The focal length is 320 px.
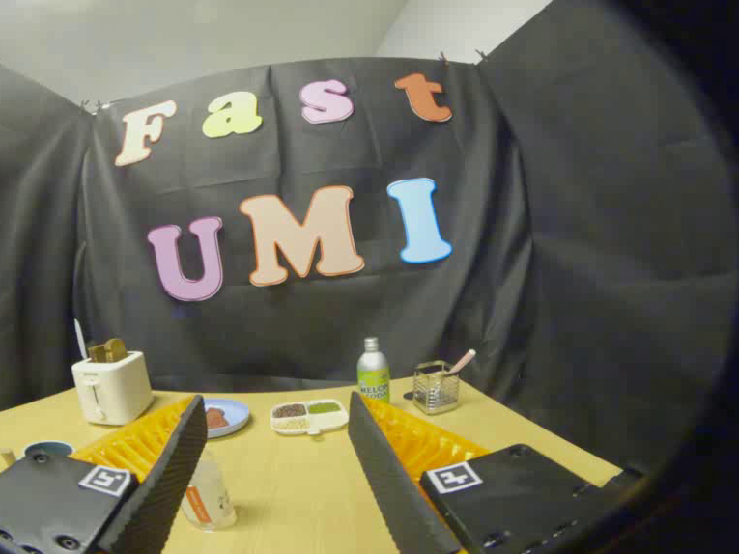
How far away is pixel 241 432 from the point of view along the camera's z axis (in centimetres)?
49.4

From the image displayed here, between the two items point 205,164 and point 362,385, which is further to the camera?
point 205,164

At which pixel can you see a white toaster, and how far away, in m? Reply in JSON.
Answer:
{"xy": [111, 387], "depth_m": 0.439}

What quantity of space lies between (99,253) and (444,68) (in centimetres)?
169.0

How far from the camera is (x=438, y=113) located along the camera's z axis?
104.7 cm

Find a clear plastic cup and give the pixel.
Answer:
(208, 496)

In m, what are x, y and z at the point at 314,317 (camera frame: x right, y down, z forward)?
(-0.160, 0.137, 0.925)

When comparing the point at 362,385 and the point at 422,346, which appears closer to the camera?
the point at 362,385

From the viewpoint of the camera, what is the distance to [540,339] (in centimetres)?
89.0

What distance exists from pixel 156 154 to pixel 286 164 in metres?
0.55

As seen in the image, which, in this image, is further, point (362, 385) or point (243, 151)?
point (243, 151)

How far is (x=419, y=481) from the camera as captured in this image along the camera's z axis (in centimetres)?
7.5

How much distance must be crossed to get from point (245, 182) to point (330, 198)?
0.30m

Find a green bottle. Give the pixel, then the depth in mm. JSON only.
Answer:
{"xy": [374, 370], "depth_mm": 555}

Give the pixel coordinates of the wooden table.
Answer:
(289, 512)

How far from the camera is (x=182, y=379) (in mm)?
866

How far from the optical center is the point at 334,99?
1.05m

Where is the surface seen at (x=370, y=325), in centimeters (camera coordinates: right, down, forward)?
(0.7, 16.5, 93.8)

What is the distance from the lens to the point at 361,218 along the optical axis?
3.213 feet

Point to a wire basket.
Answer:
(437,387)

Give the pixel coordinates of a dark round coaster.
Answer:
[49, 447]

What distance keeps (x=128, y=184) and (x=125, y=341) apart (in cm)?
70.6

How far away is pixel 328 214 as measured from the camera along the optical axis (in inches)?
37.94
